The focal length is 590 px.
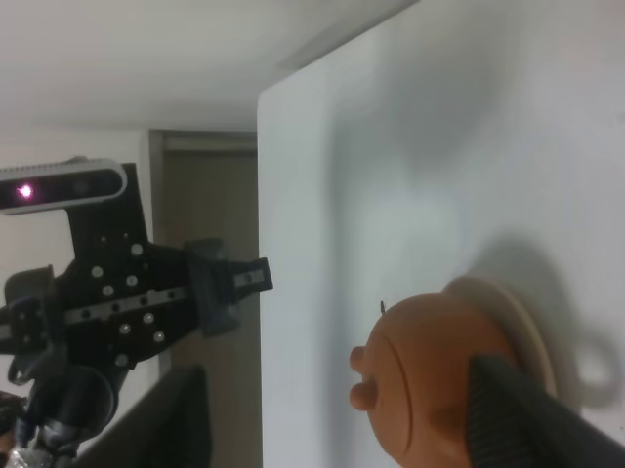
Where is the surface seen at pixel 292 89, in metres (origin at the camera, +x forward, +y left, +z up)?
(0.721, 0.027, 0.177)

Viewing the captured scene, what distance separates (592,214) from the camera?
278 millimetres

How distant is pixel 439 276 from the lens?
40.6cm

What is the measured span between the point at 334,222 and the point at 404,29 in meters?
0.204

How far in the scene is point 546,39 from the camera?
30.8 cm

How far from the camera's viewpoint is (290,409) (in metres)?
0.721

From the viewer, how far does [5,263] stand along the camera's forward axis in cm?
106.6

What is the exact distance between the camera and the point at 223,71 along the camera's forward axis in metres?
0.679

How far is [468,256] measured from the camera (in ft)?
1.235

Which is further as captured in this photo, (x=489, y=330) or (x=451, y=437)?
(x=489, y=330)

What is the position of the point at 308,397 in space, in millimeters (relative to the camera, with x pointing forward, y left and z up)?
(658, 7, -179)

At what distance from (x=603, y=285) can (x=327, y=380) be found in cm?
36.9

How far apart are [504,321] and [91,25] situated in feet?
1.367

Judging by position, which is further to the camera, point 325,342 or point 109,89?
point 109,89

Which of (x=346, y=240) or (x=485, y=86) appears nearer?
(x=485, y=86)

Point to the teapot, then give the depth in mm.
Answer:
[435,385], 274 mm

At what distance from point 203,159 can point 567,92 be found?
954 mm

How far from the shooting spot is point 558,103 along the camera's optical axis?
11.79 inches
